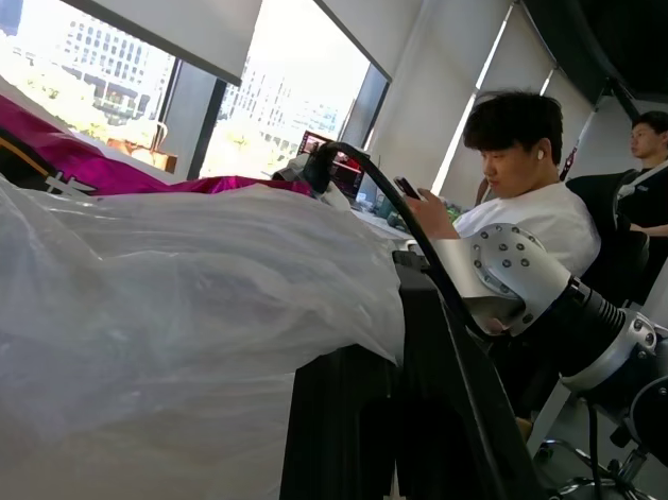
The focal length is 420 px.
What's the range from the camera to the spot at (58, 222)?
A. 89 mm
B. 188 mm
C. 42 mm
D. 396 mm
Answer: A.
What's the camera depth reading for the spot at (510, 421)?
A. 130 mm
B. 61 mm
C. 277 mm
D. 592 mm
Answer: B.
How much distance separates the camera from the spot at (631, 417)?
A. 498 mm
B. 129 mm
C. 253 mm
Answer: C.
What's the camera depth reading for the spot at (112, 247)?
A. 139 mm
B. 87 mm
Answer: B.
Tell me how far into the scene the spot at (584, 308) sits, measured from the camera.
A. 262 mm
B. 1109 mm
C. 539 mm
Answer: A.
Does the spot at (191, 214) lie beyond 200 mm of the camera?
A. Yes
B. No
Answer: B.
